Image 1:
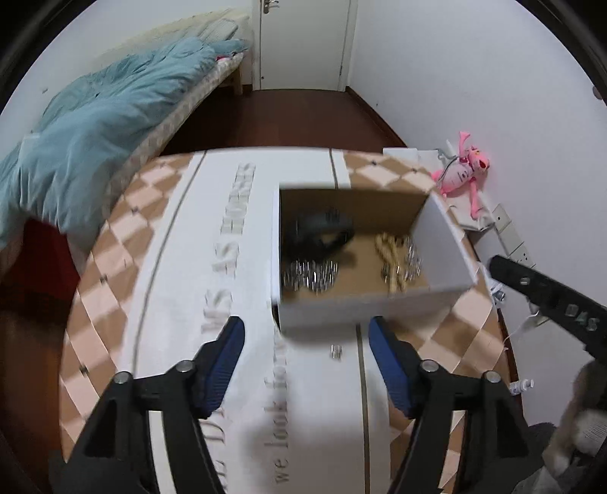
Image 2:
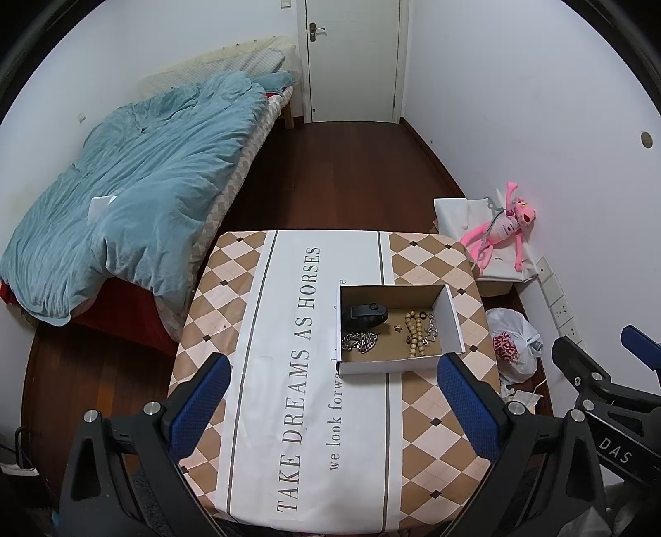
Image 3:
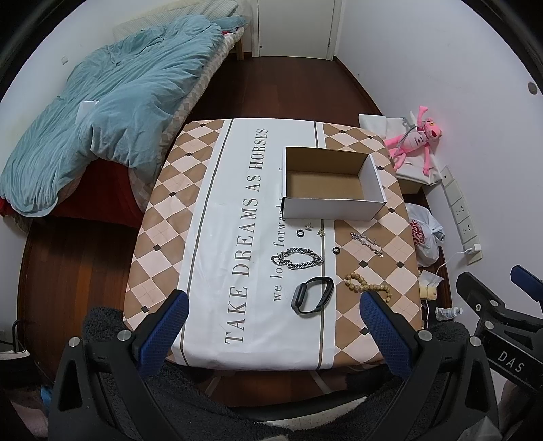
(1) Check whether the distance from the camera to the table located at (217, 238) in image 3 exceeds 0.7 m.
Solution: Nope.
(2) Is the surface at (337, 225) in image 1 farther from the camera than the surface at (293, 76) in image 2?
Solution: Nope.
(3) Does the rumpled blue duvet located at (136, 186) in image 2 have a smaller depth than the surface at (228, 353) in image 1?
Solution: Nope.
